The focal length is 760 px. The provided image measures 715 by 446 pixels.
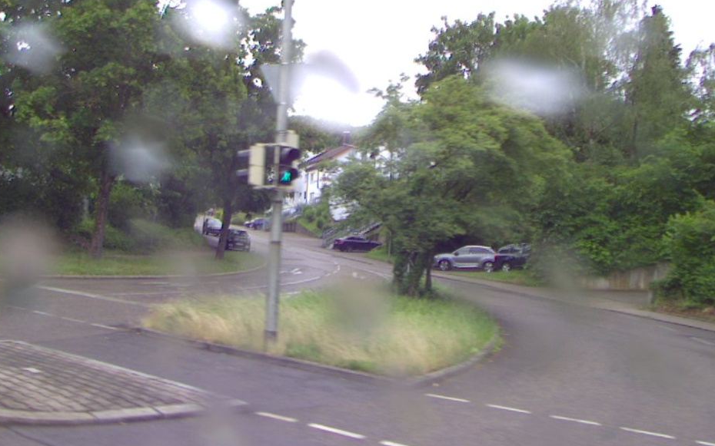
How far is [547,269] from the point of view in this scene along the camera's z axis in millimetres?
37172

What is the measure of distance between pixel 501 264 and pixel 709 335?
1971 centimetres

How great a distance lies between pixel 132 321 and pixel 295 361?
124 inches

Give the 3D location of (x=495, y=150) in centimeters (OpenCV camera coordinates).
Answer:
(304, -155, 1751)

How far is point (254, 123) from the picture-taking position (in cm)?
3852

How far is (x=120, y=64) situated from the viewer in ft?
79.4

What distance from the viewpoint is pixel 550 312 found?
2591 cm

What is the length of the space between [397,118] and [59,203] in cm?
1887

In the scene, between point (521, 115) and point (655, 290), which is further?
point (655, 290)

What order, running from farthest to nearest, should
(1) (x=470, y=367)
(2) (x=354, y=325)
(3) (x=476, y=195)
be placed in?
(3) (x=476, y=195) → (2) (x=354, y=325) → (1) (x=470, y=367)

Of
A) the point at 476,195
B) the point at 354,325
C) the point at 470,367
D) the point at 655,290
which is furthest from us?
the point at 655,290

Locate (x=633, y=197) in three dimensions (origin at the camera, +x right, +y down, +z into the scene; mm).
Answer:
(12566, -1070, 36680)

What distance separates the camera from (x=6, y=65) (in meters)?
22.4

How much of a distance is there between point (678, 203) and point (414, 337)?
1133 inches

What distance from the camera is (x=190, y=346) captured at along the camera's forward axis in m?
10.8

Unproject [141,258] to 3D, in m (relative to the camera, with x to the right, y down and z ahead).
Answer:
(-9.22, 1.45, 31.45)

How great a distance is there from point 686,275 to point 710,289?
1340mm

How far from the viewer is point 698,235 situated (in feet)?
95.6

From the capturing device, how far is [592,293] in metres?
35.0

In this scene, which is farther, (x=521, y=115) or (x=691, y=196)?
(x=691, y=196)

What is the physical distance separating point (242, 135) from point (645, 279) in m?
19.5

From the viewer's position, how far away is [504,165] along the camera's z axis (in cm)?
1942
